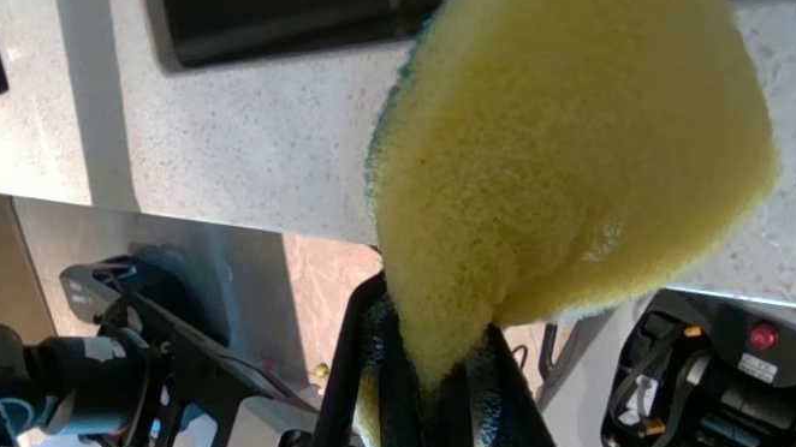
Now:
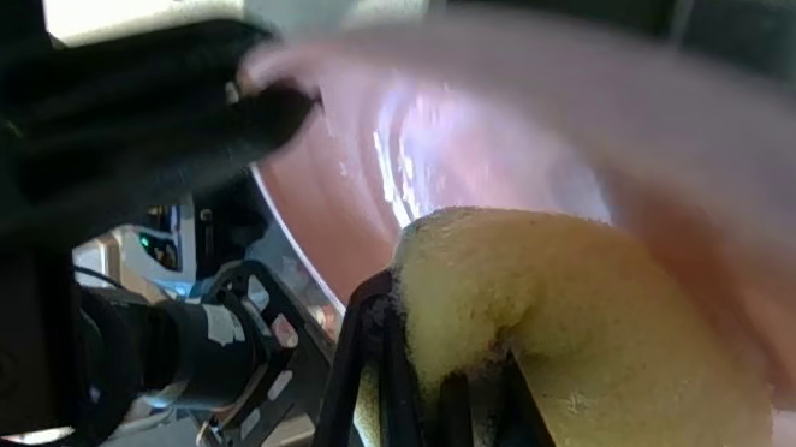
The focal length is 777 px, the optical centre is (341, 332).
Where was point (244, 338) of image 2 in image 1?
[125, 354]
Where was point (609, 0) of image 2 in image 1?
out of view
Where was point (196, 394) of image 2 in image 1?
[87, 412]
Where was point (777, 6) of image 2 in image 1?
out of view
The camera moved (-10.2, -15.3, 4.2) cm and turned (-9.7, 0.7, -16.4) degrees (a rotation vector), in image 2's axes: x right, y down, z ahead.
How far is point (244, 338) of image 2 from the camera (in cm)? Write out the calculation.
Same point in image 1: (125, 354)
Lens distortion: small
Corrected for the turn = (125, 354) rotated by (9.7, -0.7, 16.4) degrees = (133, 158)
Disparity in y = 158 - 338 = -180 px
Pixels from centre = 158 - 332 = -174 px
Depth = (focal length * move down - pixels from centre * move ahead) / disparity = (777 * (-15.3) - (-174) * 4.2) / (-180) = (-11888.1 - (-730.8)) / (-180) = -11157.3 / (-180) = 62.0 cm
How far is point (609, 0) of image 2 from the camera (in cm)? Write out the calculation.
Same point in image 1: out of view, so can't triangulate
Estimated depth: about 48.9 cm
